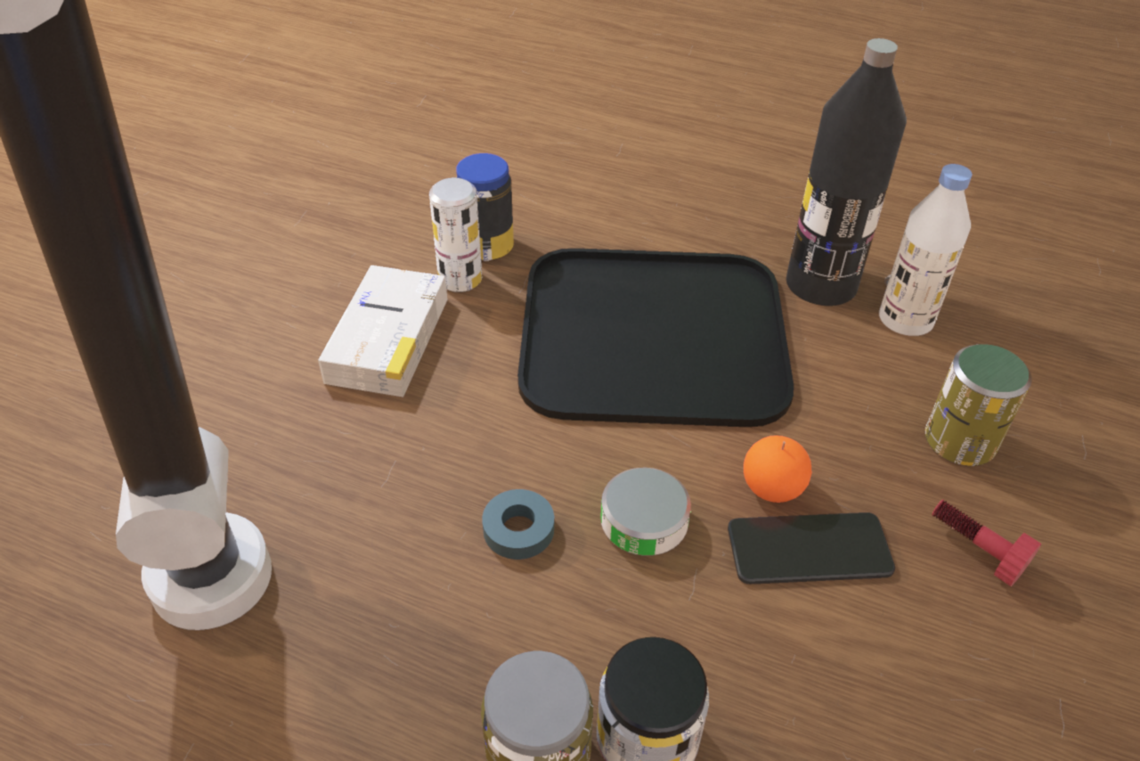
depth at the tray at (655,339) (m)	1.137
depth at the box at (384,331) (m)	1.091
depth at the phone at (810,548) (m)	0.932
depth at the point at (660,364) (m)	1.108
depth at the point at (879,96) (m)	1.006
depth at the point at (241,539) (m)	0.899
